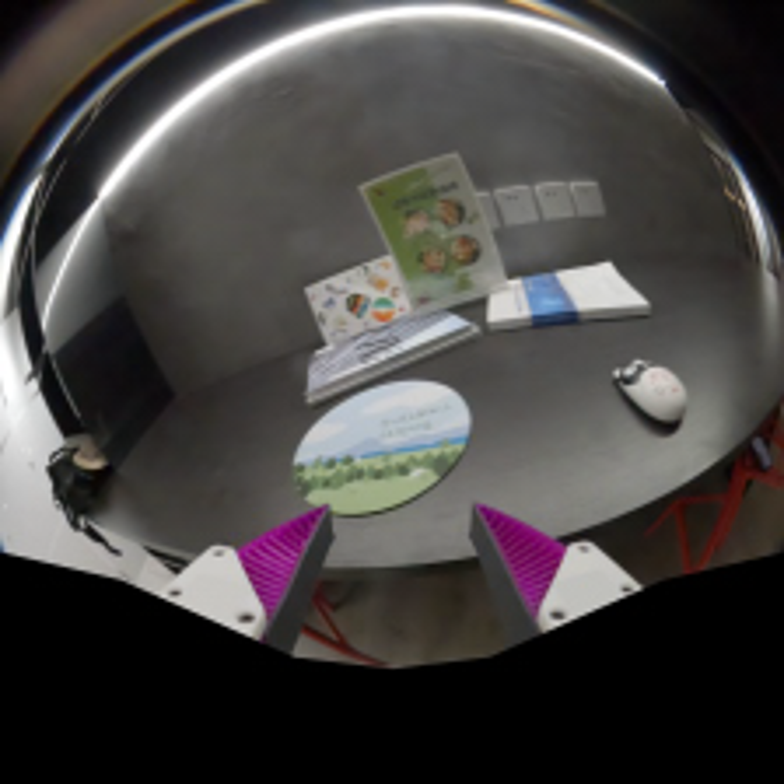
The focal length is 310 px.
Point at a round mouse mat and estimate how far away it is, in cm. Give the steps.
Pixel: (383, 446)
Edges: (299, 489), (465, 406)
Size in the image = √((465 - 299)² + (489 - 406)²) = 186 px
Physical size ≈ 20.9 cm
Distance from the camera = focal length · physical size / size in the image = 310 · 20.9 / 186 = 34.8 cm
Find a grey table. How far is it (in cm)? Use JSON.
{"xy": [211, 414], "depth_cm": 64.3}
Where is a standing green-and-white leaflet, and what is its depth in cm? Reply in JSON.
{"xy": [435, 229], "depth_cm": 54.9}
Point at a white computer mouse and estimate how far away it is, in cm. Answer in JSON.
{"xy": [652, 390], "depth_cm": 21.0}
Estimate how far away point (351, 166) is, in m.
0.545
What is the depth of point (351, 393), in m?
0.476
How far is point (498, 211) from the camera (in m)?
0.571
